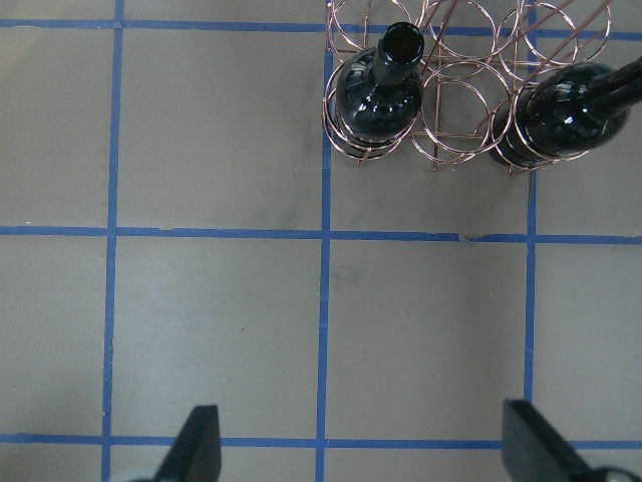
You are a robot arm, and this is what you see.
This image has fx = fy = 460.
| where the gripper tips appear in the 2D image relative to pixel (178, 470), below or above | above |
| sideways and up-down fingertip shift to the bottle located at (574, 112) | 18 centimeters to the right; 14 centimeters up |
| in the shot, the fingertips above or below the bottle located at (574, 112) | below |
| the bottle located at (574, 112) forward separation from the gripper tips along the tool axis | 21 centimeters |
